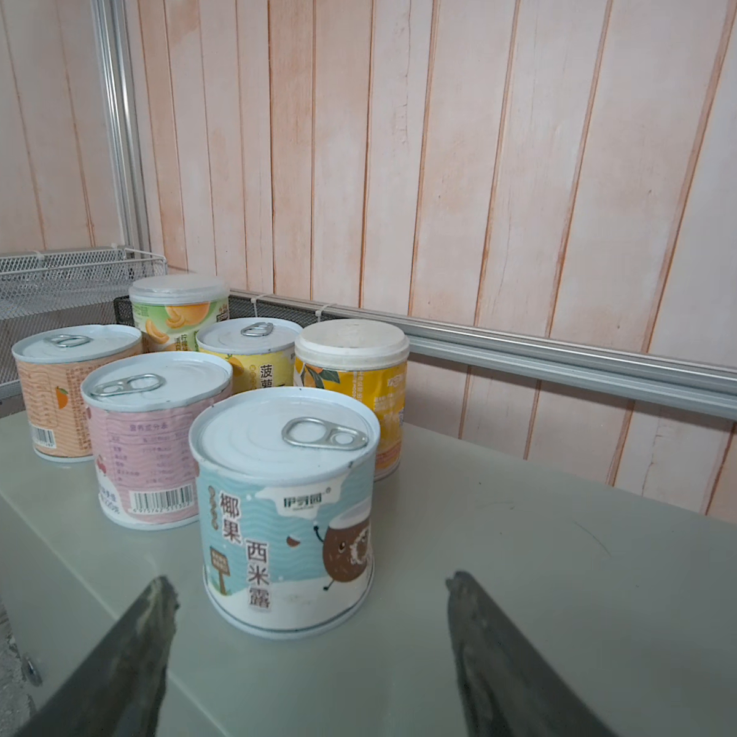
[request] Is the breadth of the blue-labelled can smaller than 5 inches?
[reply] Yes
